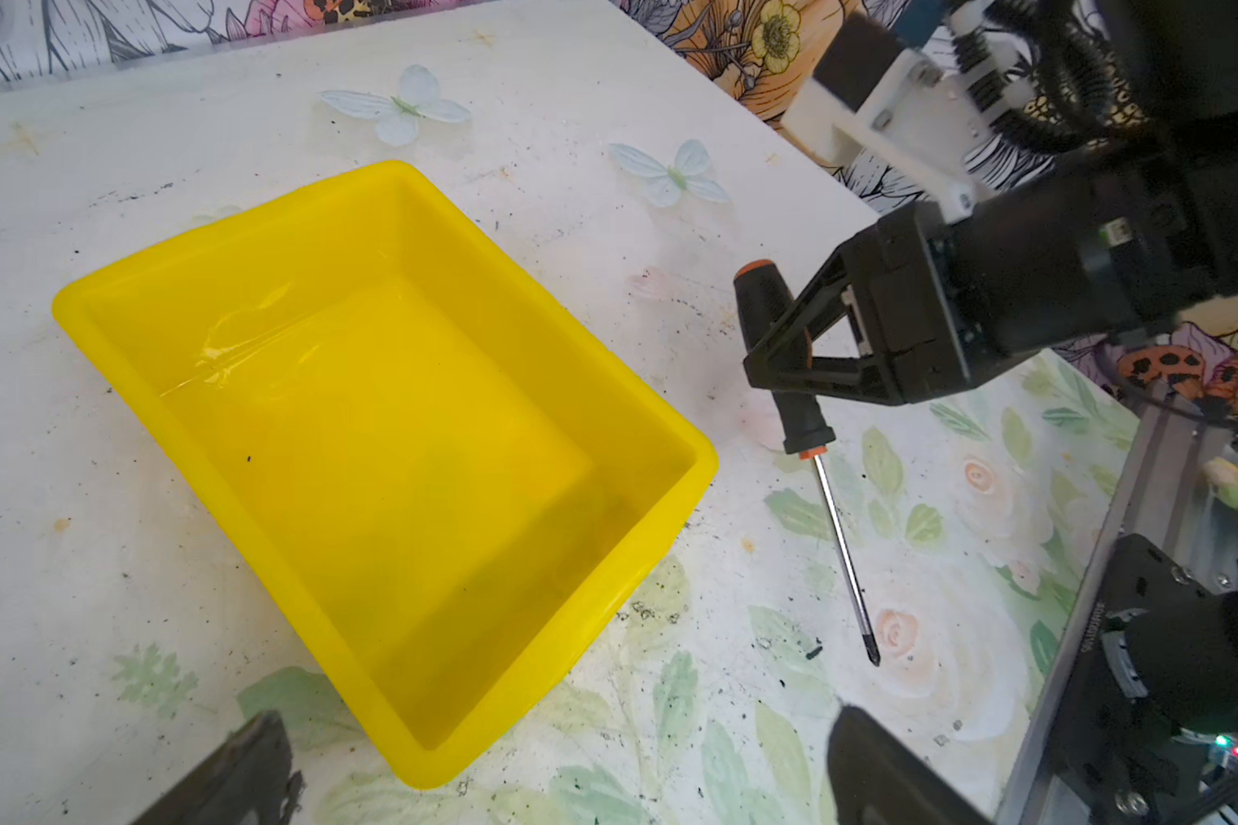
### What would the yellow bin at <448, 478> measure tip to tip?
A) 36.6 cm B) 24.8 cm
B

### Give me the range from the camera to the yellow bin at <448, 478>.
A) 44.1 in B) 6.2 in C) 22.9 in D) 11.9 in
D

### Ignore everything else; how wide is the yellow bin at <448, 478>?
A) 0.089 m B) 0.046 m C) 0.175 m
C

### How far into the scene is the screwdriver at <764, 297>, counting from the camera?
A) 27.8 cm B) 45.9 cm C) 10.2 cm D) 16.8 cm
A

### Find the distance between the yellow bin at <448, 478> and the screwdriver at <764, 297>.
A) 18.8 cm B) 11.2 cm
A

